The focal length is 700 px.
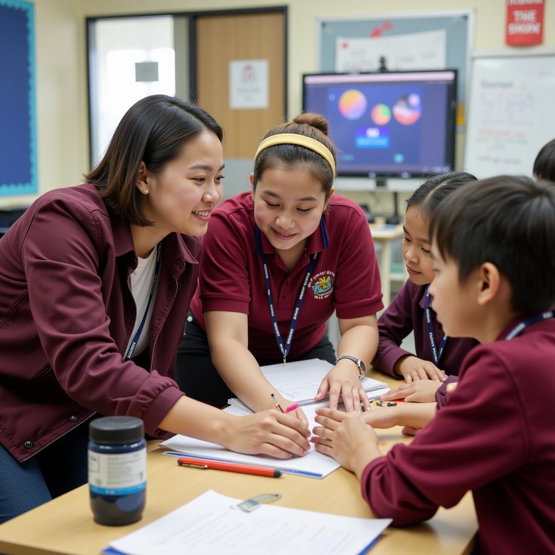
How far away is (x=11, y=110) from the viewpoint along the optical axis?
17.3ft

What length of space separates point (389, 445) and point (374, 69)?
4.38m

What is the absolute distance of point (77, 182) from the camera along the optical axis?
6078 millimetres

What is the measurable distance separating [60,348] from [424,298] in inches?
38.6

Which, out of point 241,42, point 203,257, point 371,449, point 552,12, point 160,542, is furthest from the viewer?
point 241,42

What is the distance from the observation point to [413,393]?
1.54 metres

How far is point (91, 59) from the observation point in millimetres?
6137

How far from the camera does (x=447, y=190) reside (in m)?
1.69

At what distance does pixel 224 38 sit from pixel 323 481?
16.9 ft

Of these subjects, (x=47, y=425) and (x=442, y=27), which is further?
(x=442, y=27)

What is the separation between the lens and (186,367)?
2.08 meters

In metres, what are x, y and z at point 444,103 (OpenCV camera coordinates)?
(1.18, -1.23, 4.94)

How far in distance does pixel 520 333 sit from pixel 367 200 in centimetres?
450

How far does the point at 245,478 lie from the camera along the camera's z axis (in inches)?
45.3

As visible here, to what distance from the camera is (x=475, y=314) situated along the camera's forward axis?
3.26 ft

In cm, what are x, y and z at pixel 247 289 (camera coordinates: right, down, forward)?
(-8, 3, 180)

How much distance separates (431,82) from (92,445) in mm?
4506

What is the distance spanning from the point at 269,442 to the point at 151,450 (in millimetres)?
229

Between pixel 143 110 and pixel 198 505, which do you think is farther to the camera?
pixel 143 110

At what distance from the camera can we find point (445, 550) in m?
0.94

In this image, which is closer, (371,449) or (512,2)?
(371,449)

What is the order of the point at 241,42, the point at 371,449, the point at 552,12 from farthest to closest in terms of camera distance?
the point at 241,42 > the point at 552,12 > the point at 371,449

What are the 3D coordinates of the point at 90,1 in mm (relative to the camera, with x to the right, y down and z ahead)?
(-1629, -2403, 6051)
